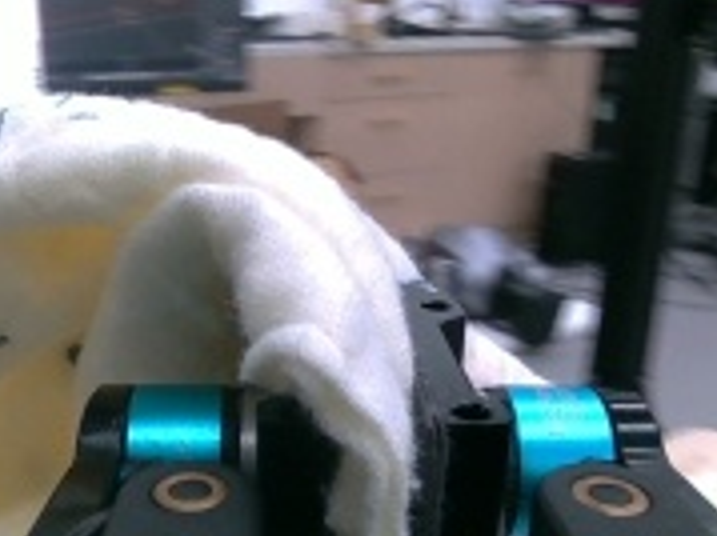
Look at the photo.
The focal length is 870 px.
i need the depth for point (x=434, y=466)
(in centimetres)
9
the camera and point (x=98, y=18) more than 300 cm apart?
no
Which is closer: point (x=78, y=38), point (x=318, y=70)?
point (x=78, y=38)
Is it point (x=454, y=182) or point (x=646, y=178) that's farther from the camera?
point (x=454, y=182)
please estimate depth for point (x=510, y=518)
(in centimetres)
9
